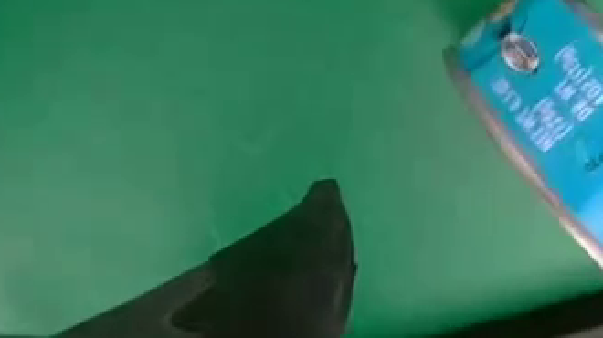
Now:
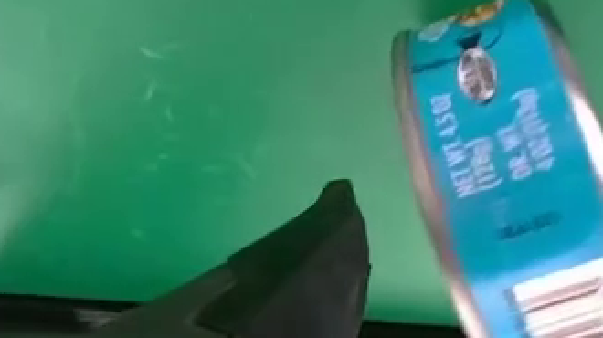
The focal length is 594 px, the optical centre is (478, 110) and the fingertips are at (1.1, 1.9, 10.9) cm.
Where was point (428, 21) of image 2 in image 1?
[463, 30]
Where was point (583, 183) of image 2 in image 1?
out of view
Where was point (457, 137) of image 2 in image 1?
[524, 107]
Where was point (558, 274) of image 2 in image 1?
out of view
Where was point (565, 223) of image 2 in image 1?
out of view
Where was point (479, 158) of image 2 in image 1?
[547, 115]
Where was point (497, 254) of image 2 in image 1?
[591, 184]
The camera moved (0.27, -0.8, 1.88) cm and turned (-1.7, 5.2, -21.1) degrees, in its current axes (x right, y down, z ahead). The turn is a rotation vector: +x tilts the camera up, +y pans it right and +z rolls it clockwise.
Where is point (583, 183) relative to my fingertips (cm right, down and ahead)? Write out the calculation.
In image 1: out of view, so can't triangulate
Estimated depth ≈ 10.0 cm
Right of the camera = (x - centre x) · depth / focal length = (583 - 478) · 10.0 / 594 = 1.8 cm
Down from the camera = (y - centre y) · depth / focal length = (183 - 110) · 10.0 / 594 = 1.2 cm
From the fingertips = (right, down, depth) - fingertips = (1.8, 1.2, 10.0) - (1.1, 1.9, 10.9) = (0.7, -0.7, -0.9) cm
Would closing now pinch that exact spot? yes
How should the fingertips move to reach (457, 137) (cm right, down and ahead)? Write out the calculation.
In image 1: (524, 107)
Lens distortion: small
With the camera's turn undone = (524, 107) rotated by (1.7, -5.2, 21.1) degrees = (472, 97)
Parallax in y = 97 - 137 = -40 px
Pixels from centre = 97 - 110 = -13 px
Depth = (focal length · move down - pixels from centre · move ahead) / parallax = (594 · (-0.8) - (-13) · 1.88) / (-40) = (-475.2 - (-24.44)) / (-40) = -450.76 / (-40) = 11.3 cm
Right of the camera = (x - centre x) · depth / focal length = (457 - 478) · 11.3 / 594 = -0.4 cm
Down from the camera = (y - centre y) · depth / focal length = (137 - 110) · 11.3 / 594 = 0.5 cm
From the fingertips = (right, down, depth) - fingertips = (-0.4, 0.5, 11.3) - (1.1, 1.9, 10.9) = (-1.5, -1.4, 0.4) cm
Would closing now pinch that exact spot? maybe
